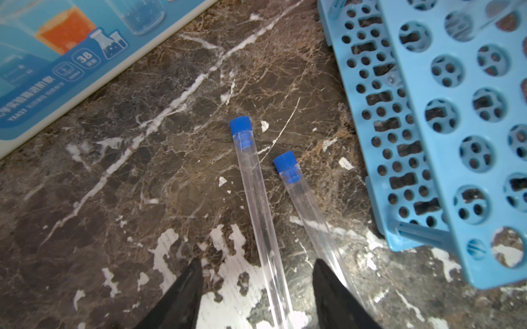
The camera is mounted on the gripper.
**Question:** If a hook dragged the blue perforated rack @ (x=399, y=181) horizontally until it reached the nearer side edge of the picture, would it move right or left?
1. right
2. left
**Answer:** 1

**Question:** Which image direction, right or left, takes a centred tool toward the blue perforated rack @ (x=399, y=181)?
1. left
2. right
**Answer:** 2

